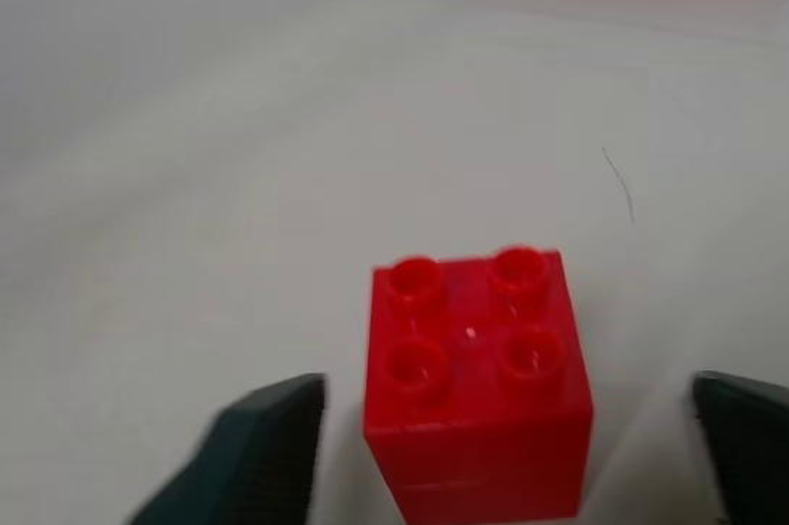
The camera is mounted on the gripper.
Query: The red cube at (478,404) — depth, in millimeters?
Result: ~74 millimeters
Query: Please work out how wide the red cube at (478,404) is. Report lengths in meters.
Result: ~0.029 meters
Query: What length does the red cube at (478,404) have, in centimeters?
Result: ~4.2 centimeters
